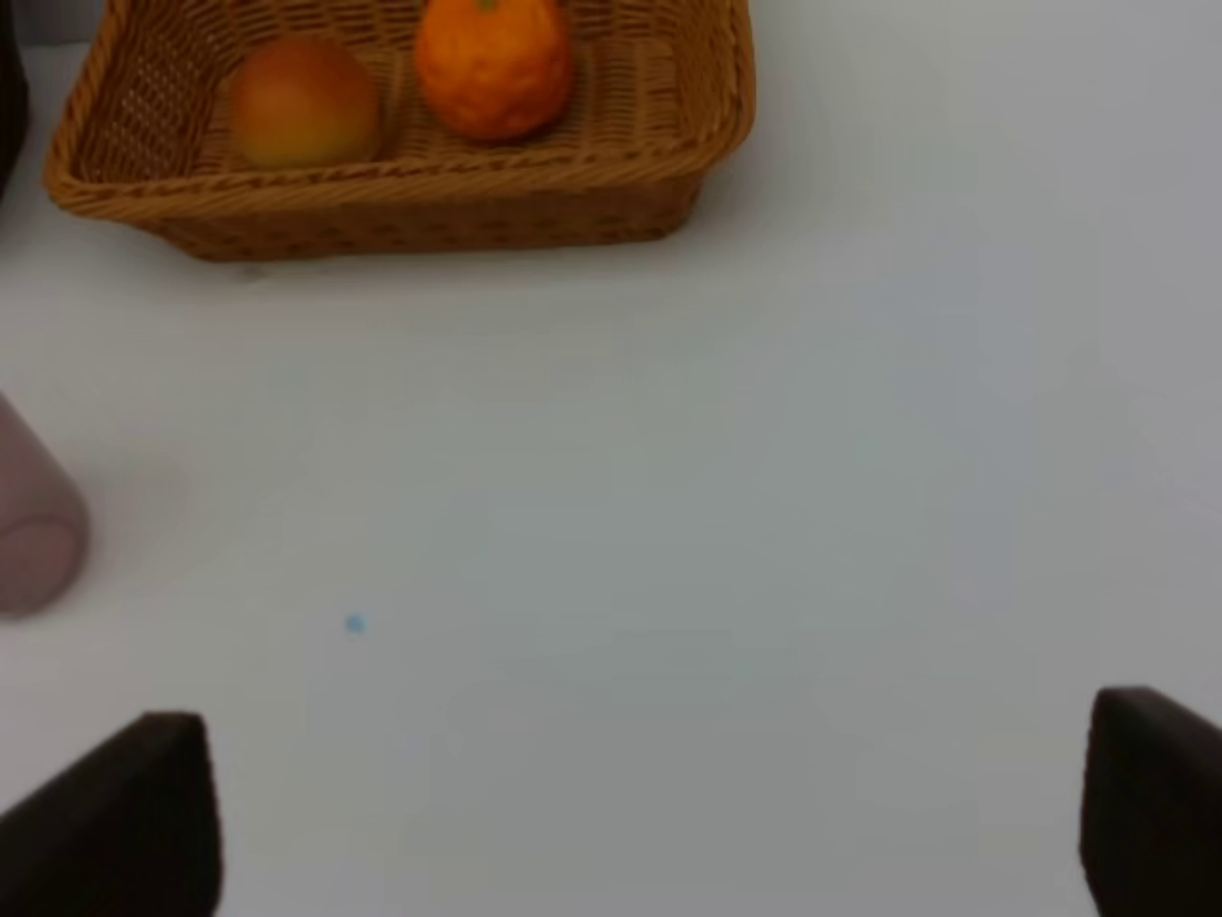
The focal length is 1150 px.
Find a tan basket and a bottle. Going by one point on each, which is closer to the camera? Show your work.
Tan basket: pixel (663, 100), depth ≈ 55.4 cm
Bottle: pixel (44, 520), depth ≈ 41.9 cm
Compare the depths: 41.9 < 55.4
Closer to the camera: bottle
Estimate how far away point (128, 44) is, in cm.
53.3
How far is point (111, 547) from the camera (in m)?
0.45
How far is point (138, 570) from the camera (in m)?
0.44
